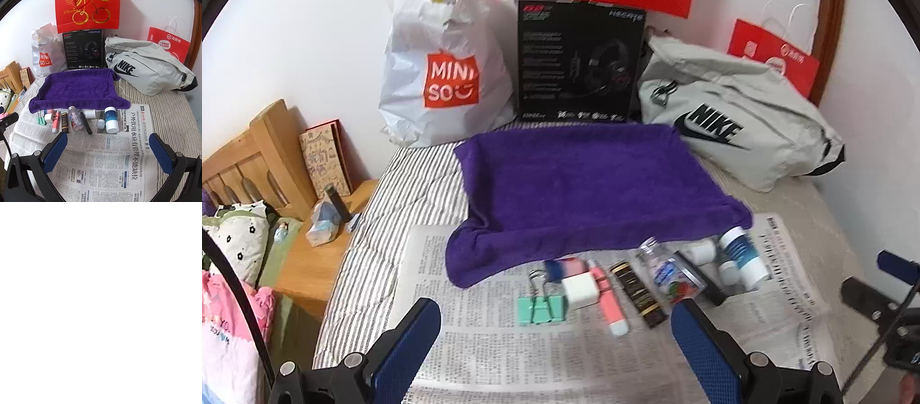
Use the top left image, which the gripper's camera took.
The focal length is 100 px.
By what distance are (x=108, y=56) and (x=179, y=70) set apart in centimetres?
34.9

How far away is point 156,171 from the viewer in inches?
6.77

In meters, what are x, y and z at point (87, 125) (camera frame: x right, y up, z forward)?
(-0.039, -0.072, 0.269)

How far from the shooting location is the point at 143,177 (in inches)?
6.62

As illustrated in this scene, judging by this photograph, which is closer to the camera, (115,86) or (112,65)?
(115,86)

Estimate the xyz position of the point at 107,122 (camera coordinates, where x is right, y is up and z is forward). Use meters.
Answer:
(0.019, -0.061, 0.262)

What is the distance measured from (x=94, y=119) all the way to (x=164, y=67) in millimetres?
297

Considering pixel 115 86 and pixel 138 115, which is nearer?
pixel 138 115

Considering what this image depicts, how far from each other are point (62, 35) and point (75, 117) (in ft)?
1.41

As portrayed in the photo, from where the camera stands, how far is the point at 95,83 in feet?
1.40

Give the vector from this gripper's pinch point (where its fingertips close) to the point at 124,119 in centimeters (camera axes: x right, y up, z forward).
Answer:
(6.4, -1.7, 17.2)

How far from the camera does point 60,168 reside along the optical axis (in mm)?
189

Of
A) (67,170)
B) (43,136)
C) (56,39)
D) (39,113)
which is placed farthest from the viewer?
(56,39)

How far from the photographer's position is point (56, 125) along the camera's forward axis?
28.2 cm

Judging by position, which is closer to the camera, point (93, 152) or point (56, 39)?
point (93, 152)

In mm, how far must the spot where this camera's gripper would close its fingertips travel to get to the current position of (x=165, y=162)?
84

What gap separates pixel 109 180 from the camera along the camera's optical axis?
0.568 ft

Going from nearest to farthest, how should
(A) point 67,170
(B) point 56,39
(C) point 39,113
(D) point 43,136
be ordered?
(A) point 67,170 → (D) point 43,136 → (C) point 39,113 → (B) point 56,39

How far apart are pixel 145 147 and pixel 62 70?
576 millimetres

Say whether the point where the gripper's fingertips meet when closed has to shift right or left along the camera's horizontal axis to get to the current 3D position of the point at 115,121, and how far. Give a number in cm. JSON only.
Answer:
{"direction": "right", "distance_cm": 2.9}

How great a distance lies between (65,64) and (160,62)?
50.6cm

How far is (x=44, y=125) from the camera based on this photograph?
29.4 cm

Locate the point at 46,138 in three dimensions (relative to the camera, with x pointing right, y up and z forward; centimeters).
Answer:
(-17.8, -11.8, 25.4)

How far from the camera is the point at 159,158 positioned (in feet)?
0.22

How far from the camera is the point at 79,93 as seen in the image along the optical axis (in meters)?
0.39

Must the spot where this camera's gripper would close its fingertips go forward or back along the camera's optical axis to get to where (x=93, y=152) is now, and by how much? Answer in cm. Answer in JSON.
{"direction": "forward", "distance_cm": 9.2}

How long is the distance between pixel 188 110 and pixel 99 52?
528mm
